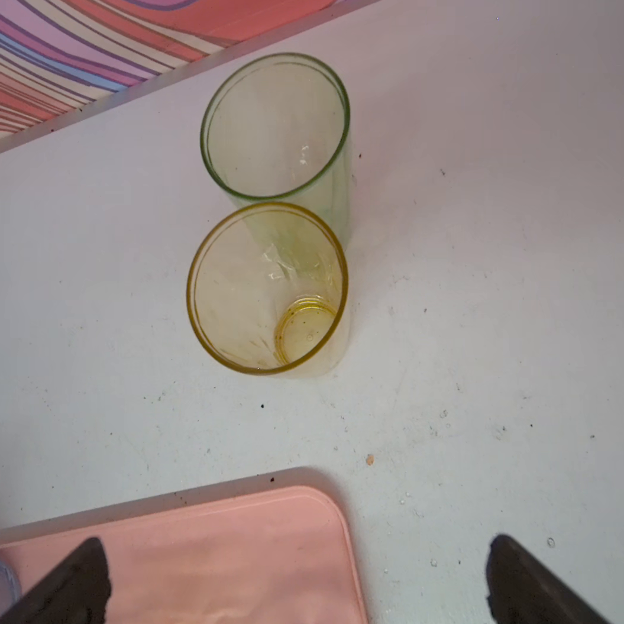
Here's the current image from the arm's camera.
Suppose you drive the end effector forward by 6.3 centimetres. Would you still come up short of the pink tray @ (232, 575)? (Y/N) Y.
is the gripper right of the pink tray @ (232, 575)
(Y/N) Y.
